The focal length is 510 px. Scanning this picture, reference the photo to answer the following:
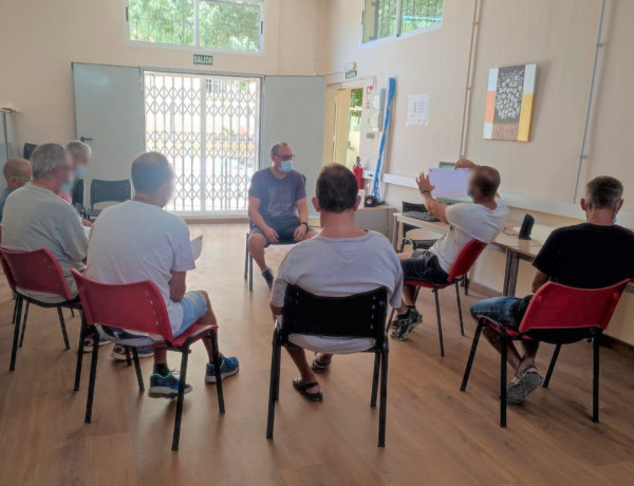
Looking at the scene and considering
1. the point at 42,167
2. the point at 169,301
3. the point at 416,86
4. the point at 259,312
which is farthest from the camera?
the point at 416,86

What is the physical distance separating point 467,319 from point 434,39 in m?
2.93

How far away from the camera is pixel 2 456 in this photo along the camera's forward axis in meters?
1.96

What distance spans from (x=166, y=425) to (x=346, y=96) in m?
6.34

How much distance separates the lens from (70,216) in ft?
8.32

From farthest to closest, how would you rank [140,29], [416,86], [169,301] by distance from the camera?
[140,29]
[416,86]
[169,301]

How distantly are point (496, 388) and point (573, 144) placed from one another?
1960 mm

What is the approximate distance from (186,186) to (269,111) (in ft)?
5.34

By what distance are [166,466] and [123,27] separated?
6.20m

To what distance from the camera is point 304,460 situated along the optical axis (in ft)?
6.68

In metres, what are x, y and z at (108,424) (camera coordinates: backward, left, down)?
(-2.21, 0.91, 0.79)

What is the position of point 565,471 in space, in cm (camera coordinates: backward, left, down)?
(-204, -100, 92)

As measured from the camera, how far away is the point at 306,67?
7582mm

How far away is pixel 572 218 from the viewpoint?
3.69 m

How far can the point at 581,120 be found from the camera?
358 centimetres

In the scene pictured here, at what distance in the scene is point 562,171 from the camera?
374 centimetres

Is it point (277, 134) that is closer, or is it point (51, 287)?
point (51, 287)

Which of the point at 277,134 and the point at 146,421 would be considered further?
the point at 277,134

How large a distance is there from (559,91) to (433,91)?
5.26ft

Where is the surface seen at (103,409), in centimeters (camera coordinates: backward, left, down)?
(-233, 98, 76)

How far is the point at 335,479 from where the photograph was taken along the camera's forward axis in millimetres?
1926

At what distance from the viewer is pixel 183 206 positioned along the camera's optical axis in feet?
24.3

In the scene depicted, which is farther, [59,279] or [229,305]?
[229,305]
